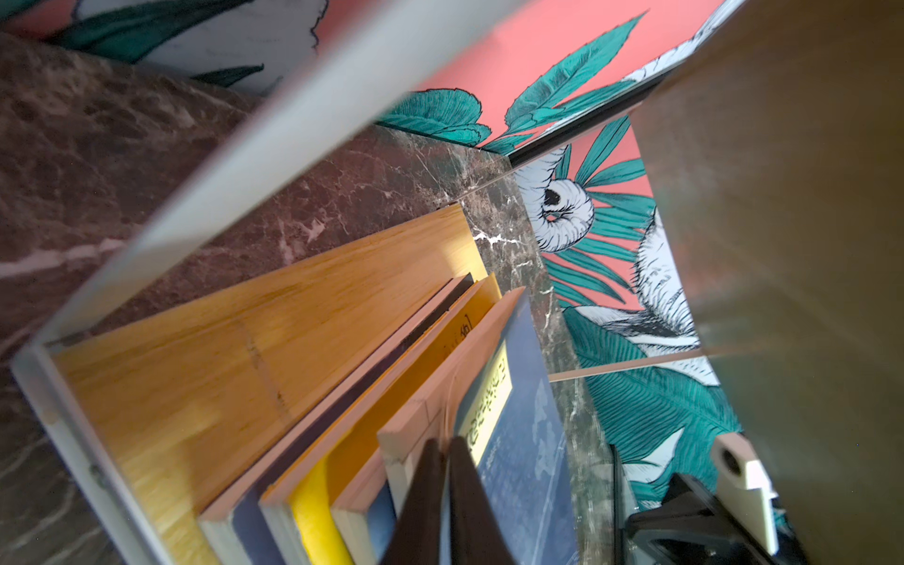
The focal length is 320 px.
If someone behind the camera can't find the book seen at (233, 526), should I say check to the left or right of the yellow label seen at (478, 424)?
left
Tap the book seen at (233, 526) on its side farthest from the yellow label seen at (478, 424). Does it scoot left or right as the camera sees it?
right
